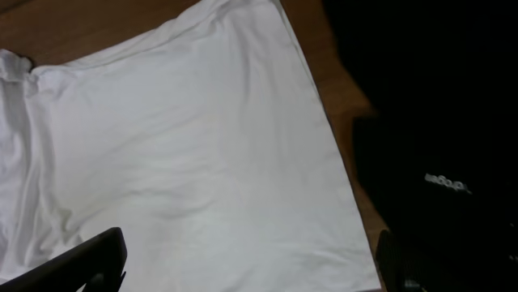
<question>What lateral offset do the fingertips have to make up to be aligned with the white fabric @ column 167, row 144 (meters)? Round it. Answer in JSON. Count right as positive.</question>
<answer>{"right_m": -0.14}</answer>
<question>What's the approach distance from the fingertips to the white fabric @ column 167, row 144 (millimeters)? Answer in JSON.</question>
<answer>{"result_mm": 310}</answer>
